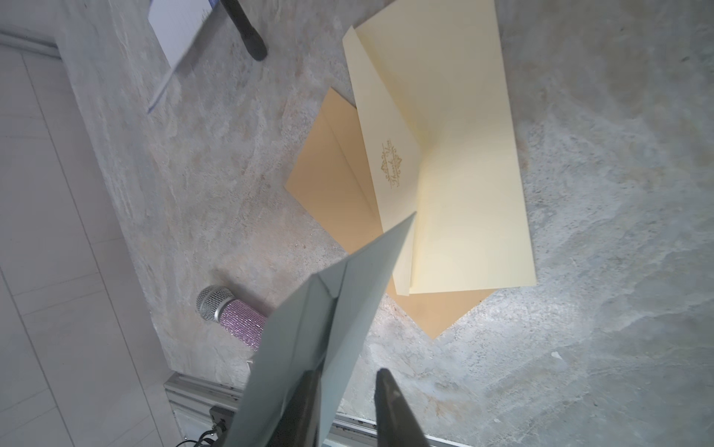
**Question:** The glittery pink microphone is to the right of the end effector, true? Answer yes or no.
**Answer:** no

